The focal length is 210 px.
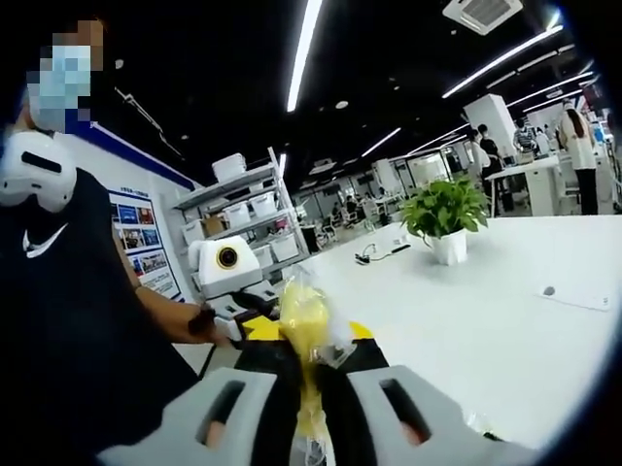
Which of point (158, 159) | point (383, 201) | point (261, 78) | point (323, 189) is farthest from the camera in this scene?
point (323, 189)

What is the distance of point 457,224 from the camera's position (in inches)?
23.34

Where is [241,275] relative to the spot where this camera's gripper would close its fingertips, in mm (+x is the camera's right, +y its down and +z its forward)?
(-92, -3, 92)

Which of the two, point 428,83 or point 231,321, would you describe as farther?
point 428,83

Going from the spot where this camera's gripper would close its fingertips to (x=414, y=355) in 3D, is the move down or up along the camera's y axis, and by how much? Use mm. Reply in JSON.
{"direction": "down", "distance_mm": 220}

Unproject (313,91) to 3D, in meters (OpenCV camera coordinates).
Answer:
(0.010, -1.980, 2.455)

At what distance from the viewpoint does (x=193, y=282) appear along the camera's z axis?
2.051 meters

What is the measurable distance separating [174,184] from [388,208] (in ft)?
16.926

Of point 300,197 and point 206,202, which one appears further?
point 300,197

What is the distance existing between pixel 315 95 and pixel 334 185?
3667 mm

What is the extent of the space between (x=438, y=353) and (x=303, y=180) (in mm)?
5657

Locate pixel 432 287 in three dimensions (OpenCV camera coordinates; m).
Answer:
(0.395, 0.191, 0.571)

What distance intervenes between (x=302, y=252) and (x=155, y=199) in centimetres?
181.6

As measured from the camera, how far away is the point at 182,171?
284.9 cm

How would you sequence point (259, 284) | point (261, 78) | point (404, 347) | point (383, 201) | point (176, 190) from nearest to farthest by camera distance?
1. point (259, 284)
2. point (404, 347)
3. point (261, 78)
4. point (176, 190)
5. point (383, 201)

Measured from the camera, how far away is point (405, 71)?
7.158 ft

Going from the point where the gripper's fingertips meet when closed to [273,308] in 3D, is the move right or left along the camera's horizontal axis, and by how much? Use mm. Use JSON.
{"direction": "left", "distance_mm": 50}

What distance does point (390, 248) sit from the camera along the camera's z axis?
1.164 m

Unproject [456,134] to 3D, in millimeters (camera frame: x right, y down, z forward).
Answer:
(4063, -2704, 4279)

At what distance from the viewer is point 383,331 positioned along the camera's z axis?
0.481 metres

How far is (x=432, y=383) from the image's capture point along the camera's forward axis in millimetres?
245

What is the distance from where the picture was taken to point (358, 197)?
5.942m

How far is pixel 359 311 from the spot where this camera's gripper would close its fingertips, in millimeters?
580

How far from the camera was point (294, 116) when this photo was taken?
300.7 centimetres

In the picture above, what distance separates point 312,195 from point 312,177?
1.864 ft

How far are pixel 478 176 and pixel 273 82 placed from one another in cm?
349.3
